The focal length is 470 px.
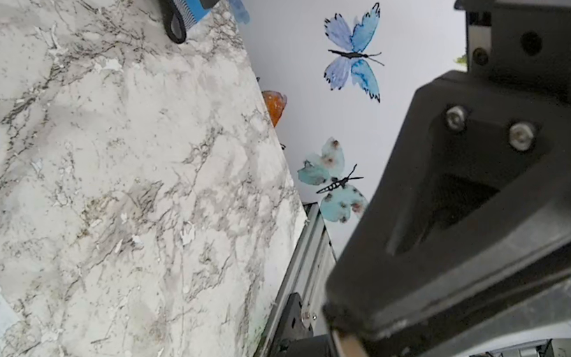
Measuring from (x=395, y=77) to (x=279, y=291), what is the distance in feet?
1.125

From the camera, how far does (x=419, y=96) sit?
0.123 metres

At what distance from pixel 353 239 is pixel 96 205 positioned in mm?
312

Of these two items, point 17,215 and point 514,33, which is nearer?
point 514,33

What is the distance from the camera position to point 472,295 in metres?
0.088

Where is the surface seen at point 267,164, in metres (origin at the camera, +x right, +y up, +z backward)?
(-0.019, 0.020, -0.678)

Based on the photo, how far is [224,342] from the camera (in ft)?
1.621

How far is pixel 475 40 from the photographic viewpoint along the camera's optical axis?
125mm

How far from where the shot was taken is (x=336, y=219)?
838 mm

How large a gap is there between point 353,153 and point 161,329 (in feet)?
1.467

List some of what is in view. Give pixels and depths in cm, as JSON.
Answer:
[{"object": "wireless mouse receiver", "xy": [346, 353], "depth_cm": 8.6}]

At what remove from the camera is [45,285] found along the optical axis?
1.071 feet

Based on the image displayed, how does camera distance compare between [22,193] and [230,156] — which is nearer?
[22,193]

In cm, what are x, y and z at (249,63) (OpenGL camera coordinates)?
(-4.7, 15.7, -69.4)

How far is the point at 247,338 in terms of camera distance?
53.4 cm

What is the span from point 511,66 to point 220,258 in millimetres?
433

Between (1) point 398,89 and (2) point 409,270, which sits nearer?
(2) point 409,270

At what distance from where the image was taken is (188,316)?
1.477ft
